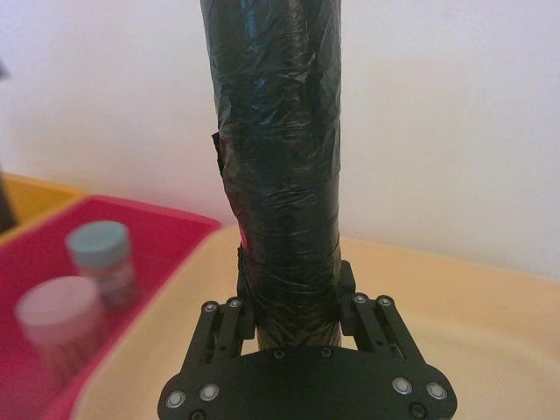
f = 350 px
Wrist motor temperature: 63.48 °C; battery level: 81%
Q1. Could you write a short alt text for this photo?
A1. A black robot gripper in front of colorful bins, with a tall shape wrapped in shiny dark plastic rising between its fingers.

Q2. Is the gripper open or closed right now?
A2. The gripper's jaws are partly open, with a black plastic-wrapped object between them.

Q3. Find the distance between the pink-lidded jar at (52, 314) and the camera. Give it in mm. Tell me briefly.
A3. About 235 millimetres from the camera.

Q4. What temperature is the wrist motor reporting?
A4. The wrist motor is reporting 63.48 °C.

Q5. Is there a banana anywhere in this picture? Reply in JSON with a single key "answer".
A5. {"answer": "no"}

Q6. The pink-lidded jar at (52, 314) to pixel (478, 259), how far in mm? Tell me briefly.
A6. Best guess: 379 millimetres.

